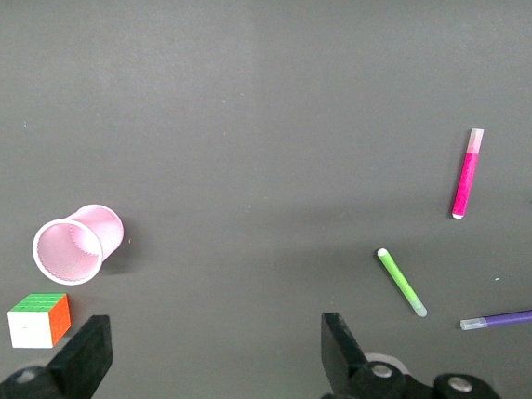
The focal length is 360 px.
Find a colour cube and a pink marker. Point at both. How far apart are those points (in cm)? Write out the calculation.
Colour cube: pixel (40, 319), depth ≈ 52.4 cm
Pink marker: pixel (466, 174), depth ≈ 51.8 cm
Gap in the image plane ≈ 65.6 cm
Depth gap = 52.4 - 51.8 = 0.6 cm
Total distance = √(gap in the image plane² + depth gap²) = √(65.6² + 0.6²) = 65.6 cm
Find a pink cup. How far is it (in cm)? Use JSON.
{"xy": [78, 245], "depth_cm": 55.1}
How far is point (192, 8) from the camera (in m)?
0.485
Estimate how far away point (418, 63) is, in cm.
49.6
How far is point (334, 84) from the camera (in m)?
0.503
